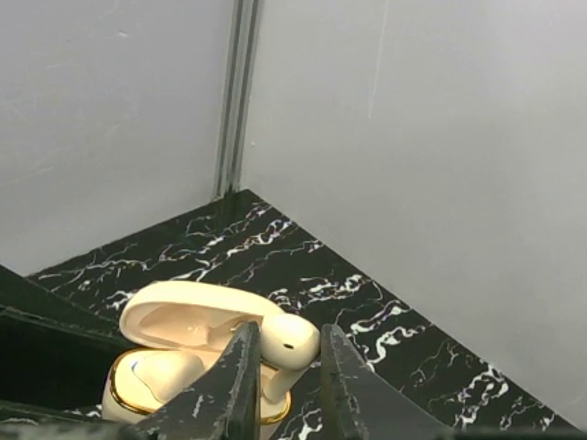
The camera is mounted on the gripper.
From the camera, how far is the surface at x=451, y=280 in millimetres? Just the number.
718
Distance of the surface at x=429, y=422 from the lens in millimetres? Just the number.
80
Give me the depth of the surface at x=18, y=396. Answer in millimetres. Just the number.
168
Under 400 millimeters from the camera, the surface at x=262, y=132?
no
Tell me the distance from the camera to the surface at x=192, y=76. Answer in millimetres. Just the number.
792
